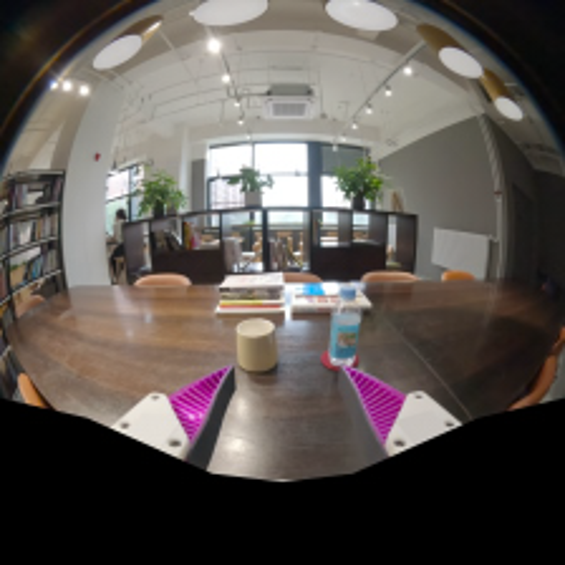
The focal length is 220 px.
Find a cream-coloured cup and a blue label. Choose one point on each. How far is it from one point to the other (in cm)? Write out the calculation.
Cream-coloured cup: at (256, 339), depth ~ 42.7 cm
Blue label: at (344, 339), depth ~ 42.9 cm
Offset in the image plane ~ 17.9 cm
Depth offset = 42.9 - 42.7 = 0.2 cm
Straight-line distance = sqrt(offset in the image plane**2 + depth offset**2) = sqrt(17.9**2 + 0.2**2) = 17.9 cm
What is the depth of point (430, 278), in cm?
393.3
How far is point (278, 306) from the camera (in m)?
0.760
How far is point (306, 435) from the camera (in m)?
0.279
